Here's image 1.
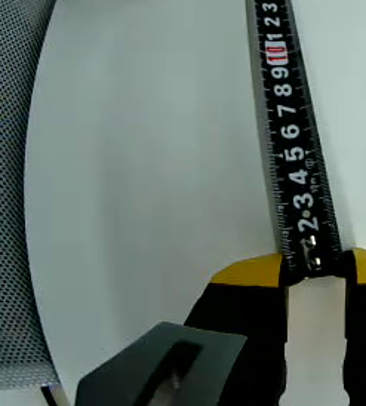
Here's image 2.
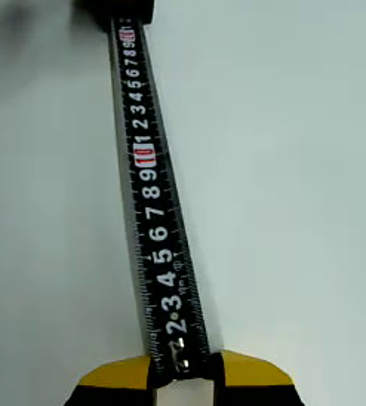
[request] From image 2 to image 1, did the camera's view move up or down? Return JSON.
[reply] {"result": "down"}
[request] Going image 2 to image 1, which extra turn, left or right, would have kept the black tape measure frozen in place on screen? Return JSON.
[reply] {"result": "right"}
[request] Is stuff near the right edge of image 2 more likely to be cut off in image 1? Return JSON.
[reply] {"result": "yes"}
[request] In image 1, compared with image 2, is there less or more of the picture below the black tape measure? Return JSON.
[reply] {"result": "more"}
